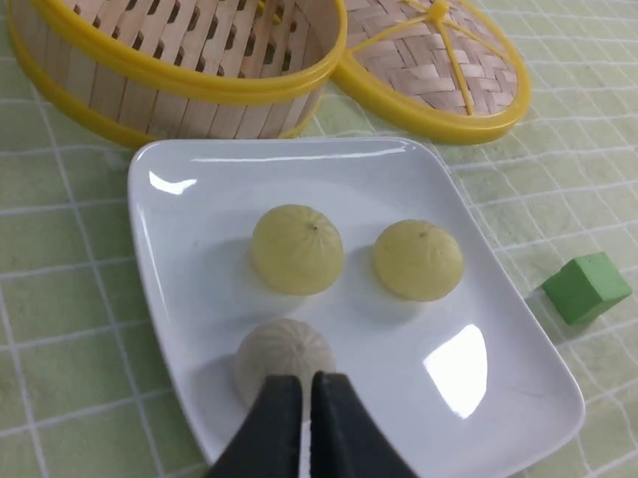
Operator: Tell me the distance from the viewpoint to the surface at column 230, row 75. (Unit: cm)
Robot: ~46 cm.
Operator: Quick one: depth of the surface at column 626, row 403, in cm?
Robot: ~47 cm.
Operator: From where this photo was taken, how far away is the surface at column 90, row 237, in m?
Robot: ~0.37 m.
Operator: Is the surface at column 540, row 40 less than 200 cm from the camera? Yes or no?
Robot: Yes.
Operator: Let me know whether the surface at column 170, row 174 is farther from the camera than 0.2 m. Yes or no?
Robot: Yes.
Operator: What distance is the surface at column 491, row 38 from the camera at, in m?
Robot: ~0.64 m.
